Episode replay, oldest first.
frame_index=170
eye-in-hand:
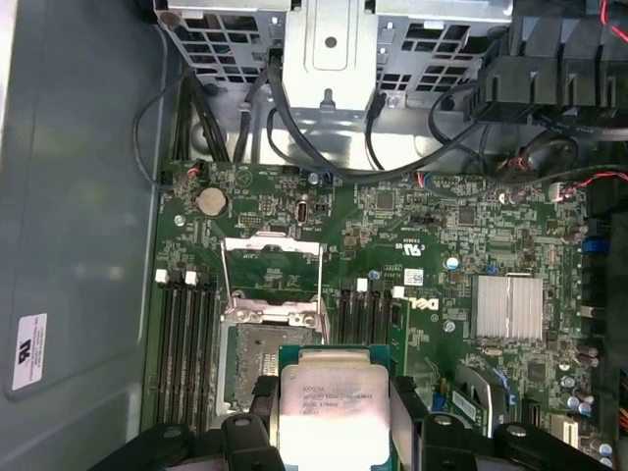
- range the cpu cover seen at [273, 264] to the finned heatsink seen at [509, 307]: 16.3 cm
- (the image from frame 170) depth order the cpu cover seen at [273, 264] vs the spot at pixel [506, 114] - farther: the cpu cover seen at [273, 264]
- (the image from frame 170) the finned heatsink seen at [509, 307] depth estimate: 26.0 cm
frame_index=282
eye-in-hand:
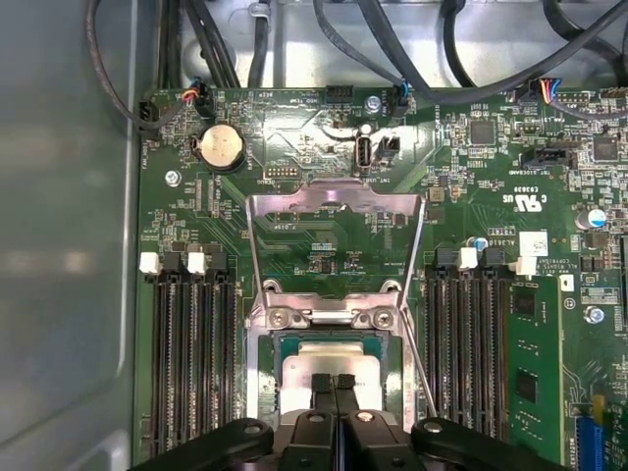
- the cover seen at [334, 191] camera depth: 17.5 cm
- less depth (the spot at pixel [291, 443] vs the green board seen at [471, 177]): the spot at pixel [291, 443]
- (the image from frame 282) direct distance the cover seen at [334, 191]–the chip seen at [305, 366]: 7.8 cm
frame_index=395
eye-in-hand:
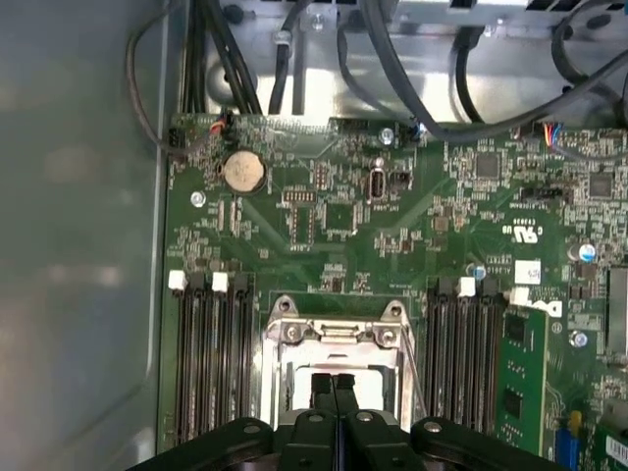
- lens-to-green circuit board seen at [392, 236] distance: 19.7 cm
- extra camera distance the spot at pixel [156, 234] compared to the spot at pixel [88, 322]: 5.3 cm
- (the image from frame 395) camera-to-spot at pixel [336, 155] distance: 19.8 cm
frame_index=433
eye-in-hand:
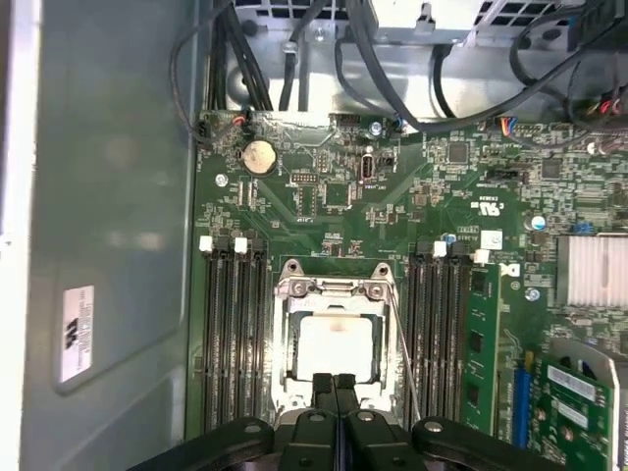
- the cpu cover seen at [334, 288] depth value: 23.4 cm
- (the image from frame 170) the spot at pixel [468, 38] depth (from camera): 22.0 cm
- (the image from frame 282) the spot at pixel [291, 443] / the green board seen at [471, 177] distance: 14.1 cm
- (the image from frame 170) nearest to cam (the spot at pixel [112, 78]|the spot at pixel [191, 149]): the spot at pixel [112, 78]
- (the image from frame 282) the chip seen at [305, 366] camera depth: 16.8 cm
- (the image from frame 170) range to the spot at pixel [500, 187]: 27.5 cm
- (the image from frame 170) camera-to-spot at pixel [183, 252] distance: 27.8 cm
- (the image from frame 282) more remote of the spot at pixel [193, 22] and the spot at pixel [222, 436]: the spot at pixel [193, 22]
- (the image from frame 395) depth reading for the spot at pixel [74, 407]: 13.2 cm
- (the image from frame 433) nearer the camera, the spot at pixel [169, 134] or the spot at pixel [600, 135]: the spot at pixel [169, 134]
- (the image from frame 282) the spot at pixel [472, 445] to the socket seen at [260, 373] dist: 10.0 cm
